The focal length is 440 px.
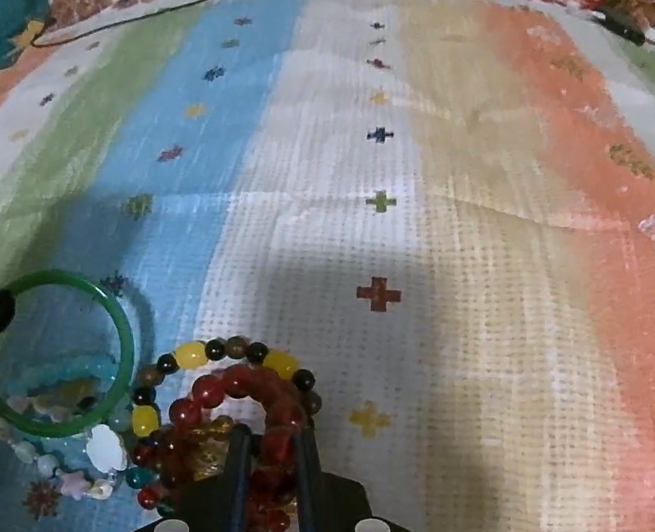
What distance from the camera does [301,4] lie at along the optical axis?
1.499 ft

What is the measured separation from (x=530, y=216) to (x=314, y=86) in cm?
18.8

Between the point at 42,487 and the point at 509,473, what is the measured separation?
20.6cm

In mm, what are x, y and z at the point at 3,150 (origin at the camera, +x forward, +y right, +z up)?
(328, -297, 124)

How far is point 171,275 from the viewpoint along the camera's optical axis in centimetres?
22.0

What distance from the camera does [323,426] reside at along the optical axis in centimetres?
16.8

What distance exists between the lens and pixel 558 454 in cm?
15.5

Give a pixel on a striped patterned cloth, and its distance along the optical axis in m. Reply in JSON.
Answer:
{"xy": [497, 232], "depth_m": 0.223}

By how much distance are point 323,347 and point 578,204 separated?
0.180 m

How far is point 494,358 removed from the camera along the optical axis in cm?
18.3

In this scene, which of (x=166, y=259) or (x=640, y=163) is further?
(x=640, y=163)

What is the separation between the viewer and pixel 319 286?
0.683 feet

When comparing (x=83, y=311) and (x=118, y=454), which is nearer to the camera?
(x=118, y=454)

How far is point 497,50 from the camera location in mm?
373

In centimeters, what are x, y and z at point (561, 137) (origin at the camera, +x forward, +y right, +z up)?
(28.2, 17.1, 9.9)

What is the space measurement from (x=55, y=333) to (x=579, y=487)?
266 millimetres

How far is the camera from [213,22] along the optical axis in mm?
442

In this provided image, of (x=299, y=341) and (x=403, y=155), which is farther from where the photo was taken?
(x=403, y=155)
